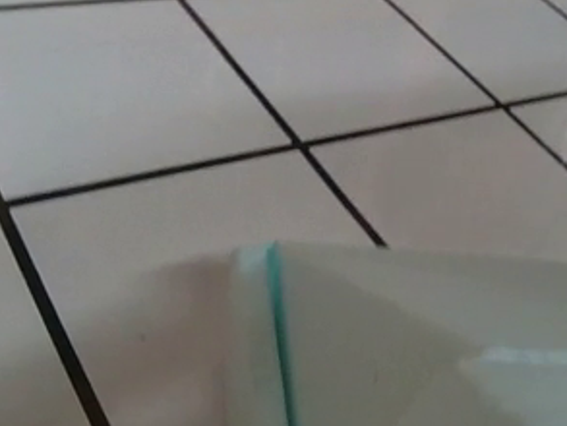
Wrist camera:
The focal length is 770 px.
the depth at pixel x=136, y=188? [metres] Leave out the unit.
0.233

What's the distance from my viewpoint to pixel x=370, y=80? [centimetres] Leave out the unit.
30.6

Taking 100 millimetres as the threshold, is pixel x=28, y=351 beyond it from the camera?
yes

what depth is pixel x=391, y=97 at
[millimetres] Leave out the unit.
301

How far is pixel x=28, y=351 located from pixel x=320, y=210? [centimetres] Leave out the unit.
9.9

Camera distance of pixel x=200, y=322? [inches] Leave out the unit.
7.9

